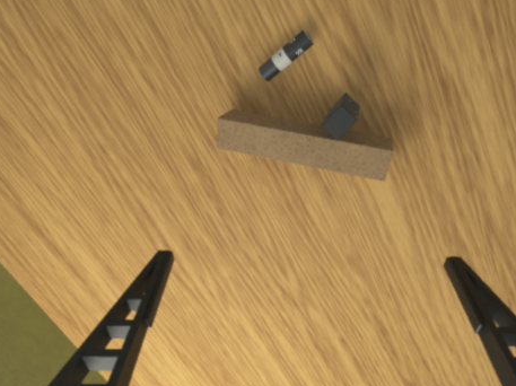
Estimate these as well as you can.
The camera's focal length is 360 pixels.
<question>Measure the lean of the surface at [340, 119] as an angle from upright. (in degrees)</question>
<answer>90 degrees</answer>
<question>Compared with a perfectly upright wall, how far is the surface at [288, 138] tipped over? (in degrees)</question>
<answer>89 degrees</answer>
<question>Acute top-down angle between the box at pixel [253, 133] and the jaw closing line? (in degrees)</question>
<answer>6 degrees</answer>
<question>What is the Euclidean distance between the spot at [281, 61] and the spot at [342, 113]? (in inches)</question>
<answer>3 inches</answer>
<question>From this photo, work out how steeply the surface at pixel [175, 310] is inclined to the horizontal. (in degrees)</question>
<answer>0 degrees</answer>
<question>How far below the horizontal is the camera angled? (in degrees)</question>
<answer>62 degrees</answer>
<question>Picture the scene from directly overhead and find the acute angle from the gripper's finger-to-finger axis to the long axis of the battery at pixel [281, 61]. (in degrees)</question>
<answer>39 degrees</answer>
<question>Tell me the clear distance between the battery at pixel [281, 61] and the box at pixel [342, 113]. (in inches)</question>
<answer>2 inches</answer>
